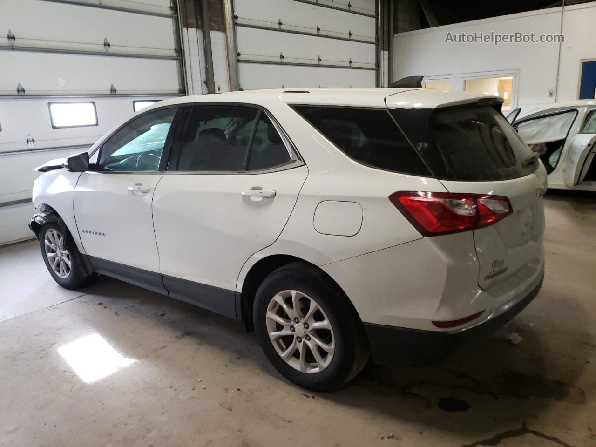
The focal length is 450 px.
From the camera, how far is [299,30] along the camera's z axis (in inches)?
363

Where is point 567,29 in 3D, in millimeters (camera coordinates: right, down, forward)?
(5753, -4142, 9570)

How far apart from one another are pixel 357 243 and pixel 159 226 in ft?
4.71

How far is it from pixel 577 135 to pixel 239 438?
6031 mm

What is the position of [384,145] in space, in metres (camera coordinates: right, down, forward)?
(0.39, -0.35, 2.02)

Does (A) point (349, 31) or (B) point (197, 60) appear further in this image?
(A) point (349, 31)

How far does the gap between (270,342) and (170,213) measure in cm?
100

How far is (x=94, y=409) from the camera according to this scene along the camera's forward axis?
2.34m

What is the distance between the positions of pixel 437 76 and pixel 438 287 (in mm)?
10989

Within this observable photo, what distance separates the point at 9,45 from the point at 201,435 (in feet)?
18.1

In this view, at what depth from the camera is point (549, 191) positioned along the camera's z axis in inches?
279

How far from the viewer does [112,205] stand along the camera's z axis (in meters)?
3.16

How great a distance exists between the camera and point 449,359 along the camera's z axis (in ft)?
8.71

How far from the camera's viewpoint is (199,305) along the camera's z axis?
111 inches

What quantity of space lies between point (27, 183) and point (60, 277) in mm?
2557

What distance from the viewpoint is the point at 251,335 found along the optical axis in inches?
120

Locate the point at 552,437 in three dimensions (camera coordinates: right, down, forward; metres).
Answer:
(1.12, 0.94, 1.97)

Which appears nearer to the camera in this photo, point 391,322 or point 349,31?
point 391,322

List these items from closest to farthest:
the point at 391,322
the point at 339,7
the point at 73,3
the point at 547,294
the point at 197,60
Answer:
the point at 391,322, the point at 547,294, the point at 73,3, the point at 197,60, the point at 339,7

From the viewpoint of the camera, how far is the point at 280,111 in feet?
7.74

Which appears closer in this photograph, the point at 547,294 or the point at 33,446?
the point at 33,446

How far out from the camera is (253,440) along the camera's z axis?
6.77 ft

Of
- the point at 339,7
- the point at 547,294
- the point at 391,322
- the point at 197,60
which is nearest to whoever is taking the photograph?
the point at 391,322
